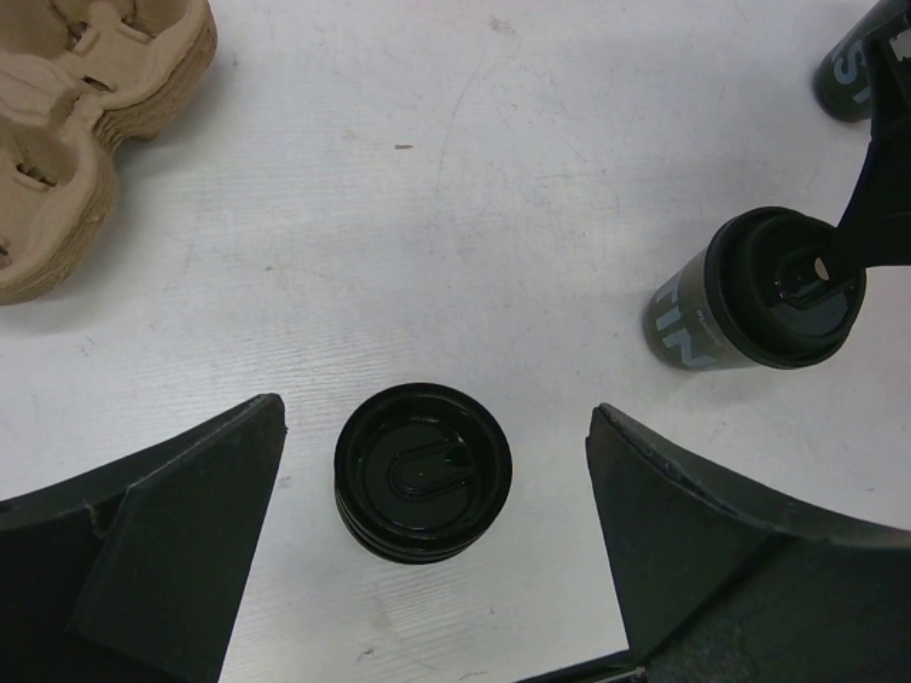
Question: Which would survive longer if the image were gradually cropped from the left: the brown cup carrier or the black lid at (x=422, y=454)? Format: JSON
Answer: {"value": "the black lid"}

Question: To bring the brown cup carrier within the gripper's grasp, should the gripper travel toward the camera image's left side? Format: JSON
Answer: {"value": "yes"}

